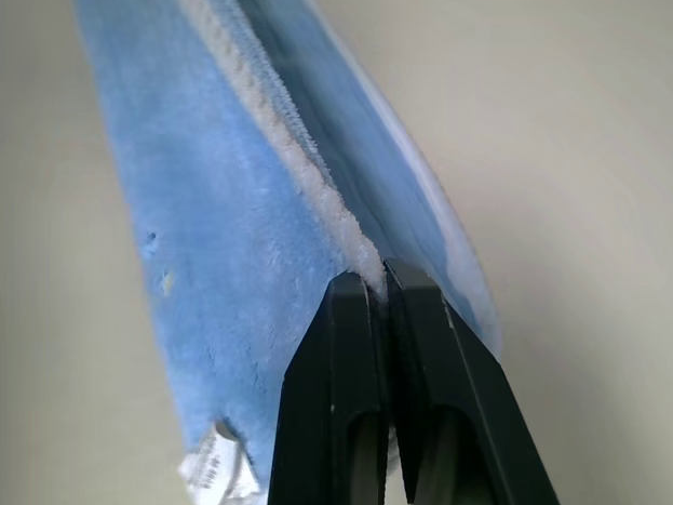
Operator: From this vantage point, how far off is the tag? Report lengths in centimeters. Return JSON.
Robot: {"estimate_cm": 12.3}
